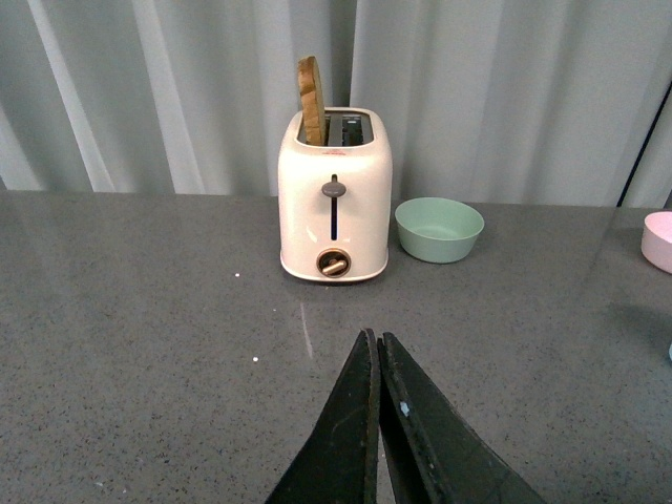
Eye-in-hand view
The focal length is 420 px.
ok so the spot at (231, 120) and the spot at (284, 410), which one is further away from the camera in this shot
the spot at (231, 120)

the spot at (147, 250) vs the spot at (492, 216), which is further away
the spot at (492, 216)

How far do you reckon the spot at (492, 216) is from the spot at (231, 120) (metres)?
0.456 meters

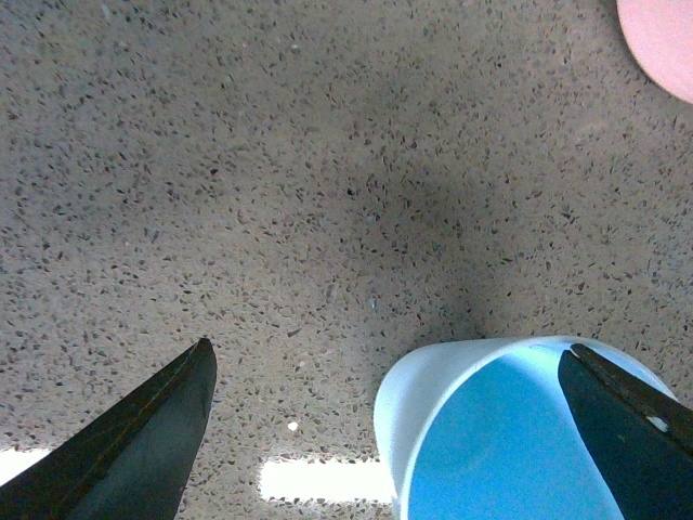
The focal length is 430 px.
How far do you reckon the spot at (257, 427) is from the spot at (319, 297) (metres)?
0.057 meters

